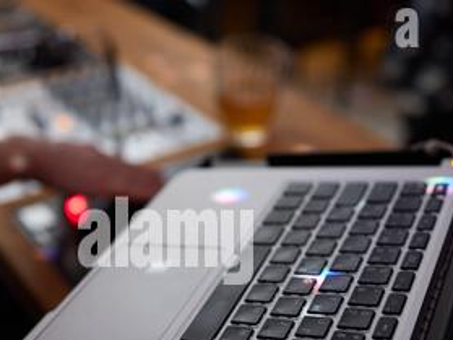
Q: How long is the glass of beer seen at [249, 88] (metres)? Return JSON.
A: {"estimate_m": 0.123}
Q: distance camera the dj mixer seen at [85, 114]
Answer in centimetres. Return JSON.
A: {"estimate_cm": 115.6}
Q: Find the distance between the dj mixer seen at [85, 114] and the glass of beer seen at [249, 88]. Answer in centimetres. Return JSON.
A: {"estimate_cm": 19.2}
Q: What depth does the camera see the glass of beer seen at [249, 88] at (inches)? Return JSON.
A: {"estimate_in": 42.1}
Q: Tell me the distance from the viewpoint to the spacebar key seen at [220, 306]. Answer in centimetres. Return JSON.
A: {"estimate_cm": 70.8}
